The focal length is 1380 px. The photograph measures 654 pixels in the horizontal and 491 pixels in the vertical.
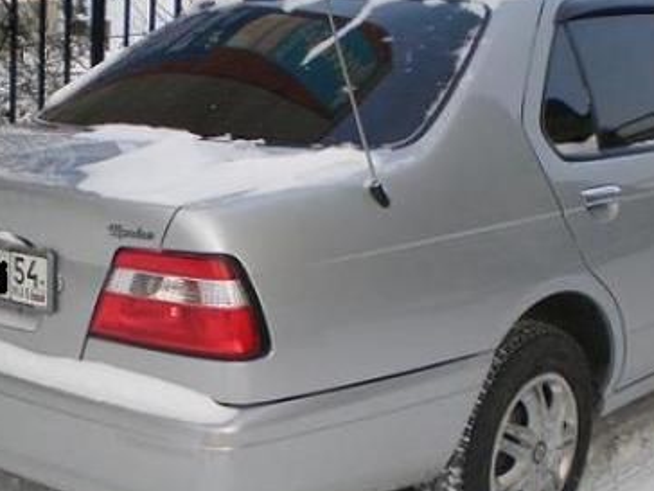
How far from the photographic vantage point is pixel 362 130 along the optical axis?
3.31 m

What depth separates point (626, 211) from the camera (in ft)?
12.7

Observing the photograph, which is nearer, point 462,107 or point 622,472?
point 462,107

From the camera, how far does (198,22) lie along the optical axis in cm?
417

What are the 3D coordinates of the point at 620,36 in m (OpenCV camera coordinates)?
(0.86, -0.61, 4.15)

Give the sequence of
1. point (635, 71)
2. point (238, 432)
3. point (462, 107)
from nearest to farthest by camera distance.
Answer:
point (238, 432) < point (462, 107) < point (635, 71)

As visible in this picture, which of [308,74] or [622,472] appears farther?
[622,472]

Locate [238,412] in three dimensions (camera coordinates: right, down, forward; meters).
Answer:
(-0.19, 0.35, 2.86)

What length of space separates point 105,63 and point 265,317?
1673 mm

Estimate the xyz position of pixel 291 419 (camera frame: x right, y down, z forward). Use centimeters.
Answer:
(-7, 37, 293)

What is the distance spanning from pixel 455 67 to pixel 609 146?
617 mm

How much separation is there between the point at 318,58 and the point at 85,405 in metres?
1.22

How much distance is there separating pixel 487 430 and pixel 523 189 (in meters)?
0.62

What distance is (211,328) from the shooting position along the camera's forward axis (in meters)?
2.86

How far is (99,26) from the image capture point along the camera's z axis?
651 centimetres

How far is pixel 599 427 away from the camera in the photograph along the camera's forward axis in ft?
15.4

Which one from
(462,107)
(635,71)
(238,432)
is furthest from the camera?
(635,71)

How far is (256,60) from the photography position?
148 inches

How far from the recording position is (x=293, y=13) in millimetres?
3975

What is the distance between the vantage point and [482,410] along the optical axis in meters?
3.41

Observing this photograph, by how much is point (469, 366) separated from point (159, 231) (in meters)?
0.87

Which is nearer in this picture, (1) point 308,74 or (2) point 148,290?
(2) point 148,290

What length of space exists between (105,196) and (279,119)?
0.64 metres
